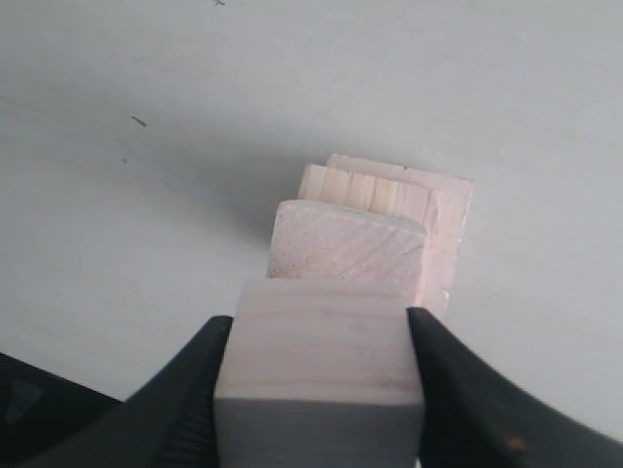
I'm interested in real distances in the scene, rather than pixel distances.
Question: Based on this photo, what's the distance between pixel (416,346) and pixel (304,419)?
Answer: 2.8 cm

Question: Please estimate how far pixel (359,311) lies from pixel (174,388).
Answer: 4.8 cm

Question: I want to know how far pixel (416,346) is from the camera.
Answer: 10.4 cm

Question: Can you see whether pixel (174,388) or pixel (188,227) is farther from the camera?
Answer: pixel (188,227)

Question: Tell me the distance between the camera and pixel (304,419).
Answer: 9.7 cm

Question: Which has the larger depth value, pixel (203,49) or pixel (359,311)?
Answer: pixel (203,49)

Question: Depth to pixel (220,132), please.
Answer: 36.1 cm

Question: Calculate the distance from pixel (220,132) to pixel (203,49).
Answer: 6.2 cm

